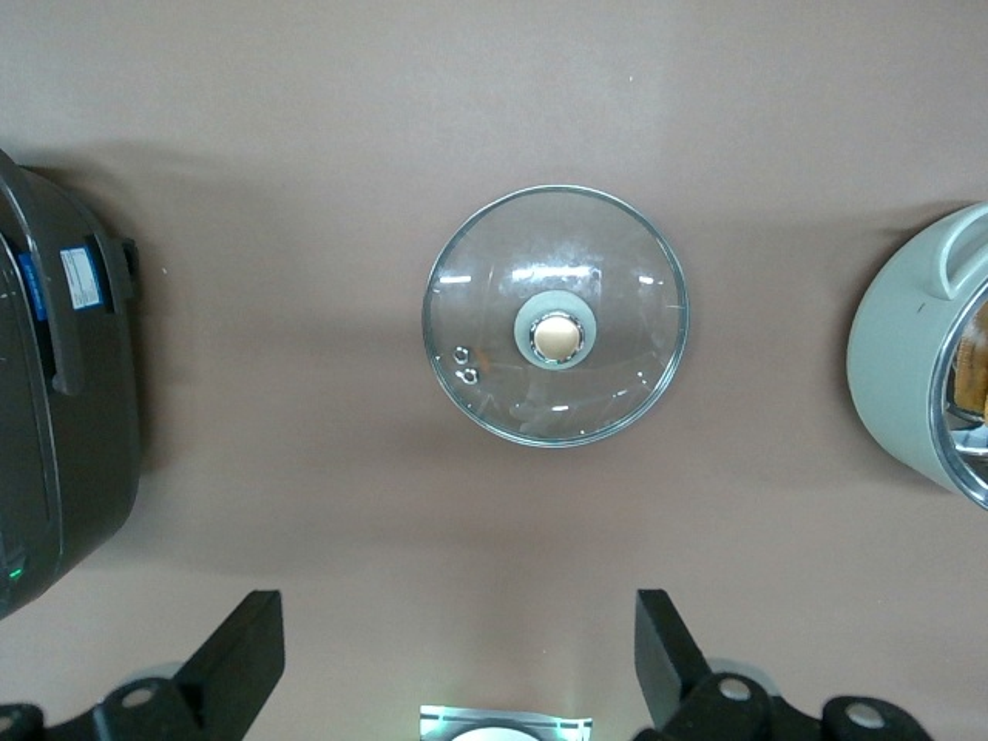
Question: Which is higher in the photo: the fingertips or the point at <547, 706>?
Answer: The fingertips are higher in the photo.

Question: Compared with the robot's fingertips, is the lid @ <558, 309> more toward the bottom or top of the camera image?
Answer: The lid @ <558, 309> is nearer the top of the camera image than the robot's fingertips.

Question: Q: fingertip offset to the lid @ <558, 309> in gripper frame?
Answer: About 5.9cm right, 8.9cm up and 34.6cm forward.

